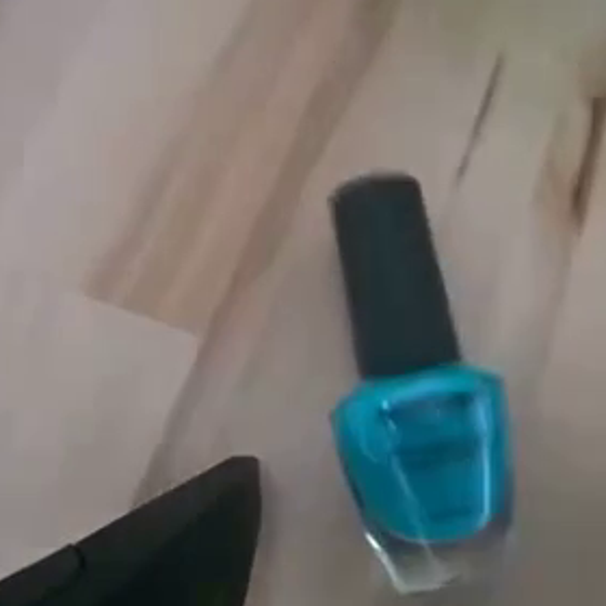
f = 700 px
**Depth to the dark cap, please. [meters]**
0.112 m

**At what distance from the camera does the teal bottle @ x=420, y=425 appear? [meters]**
0.104 m

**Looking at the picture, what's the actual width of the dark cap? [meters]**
0.016 m

